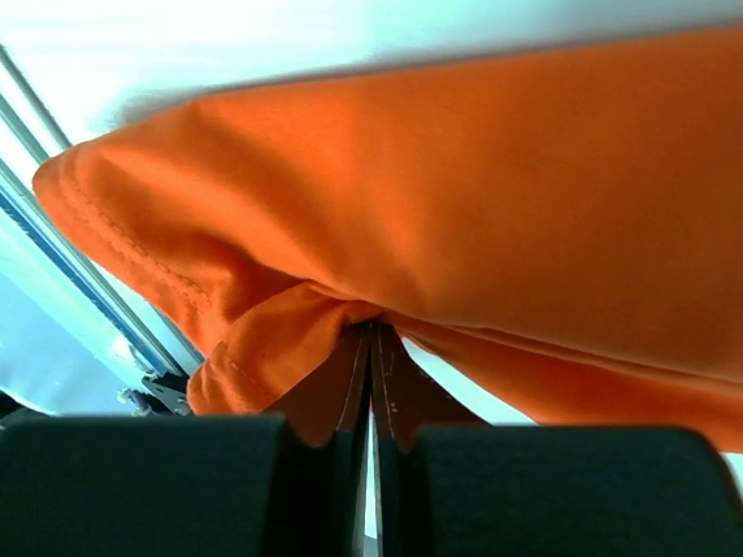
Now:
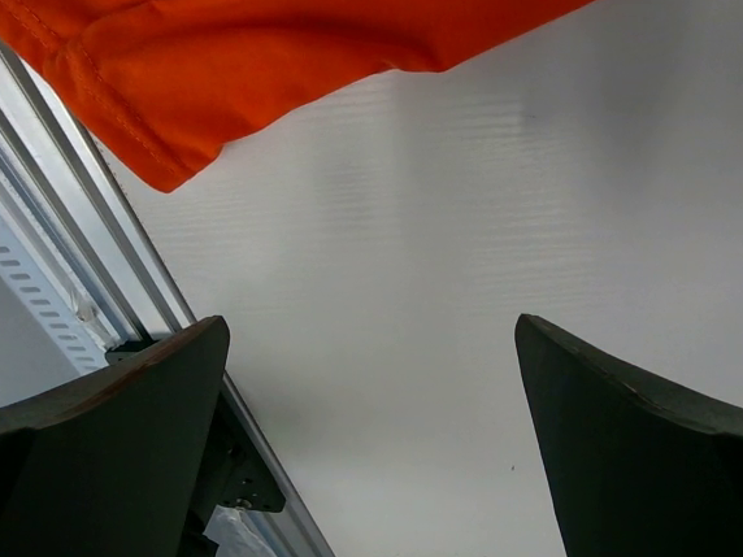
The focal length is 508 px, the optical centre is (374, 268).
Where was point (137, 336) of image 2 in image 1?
[176, 372]
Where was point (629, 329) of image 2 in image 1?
hidden
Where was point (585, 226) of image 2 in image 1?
hidden
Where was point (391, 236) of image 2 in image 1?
hidden
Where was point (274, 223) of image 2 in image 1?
hidden
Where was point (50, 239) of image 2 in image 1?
[90, 302]
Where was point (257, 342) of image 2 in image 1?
hidden
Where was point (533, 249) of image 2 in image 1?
hidden
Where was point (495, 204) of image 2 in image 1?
hidden
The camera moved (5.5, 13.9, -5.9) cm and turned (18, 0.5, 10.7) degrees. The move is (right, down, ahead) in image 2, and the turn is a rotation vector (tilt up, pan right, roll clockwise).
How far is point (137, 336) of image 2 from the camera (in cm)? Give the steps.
Same point in image 1: (176, 372)
Lens distortion: small
Corrected for the turn = (176, 372) rotated by (-18, -0.5, -10.7) degrees = (185, 599)
Parallax in y = 599 − 336 = 263 px
Pixels from centre = 599 − 268 = 331 px
Depth = (focal length × move down − pixels from centre × move ahead) ÷ parallax = (508 × 13.9 − 331 × (-5.9)) ÷ 263 = (7061.2 − (-1952.9)) ÷ 263 = 9014.1 ÷ 263 = 34.3 cm
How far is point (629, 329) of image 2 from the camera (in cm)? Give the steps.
Same point in image 1: hidden, so can't triangulate
Estimated depth ≈ 24.5 cm
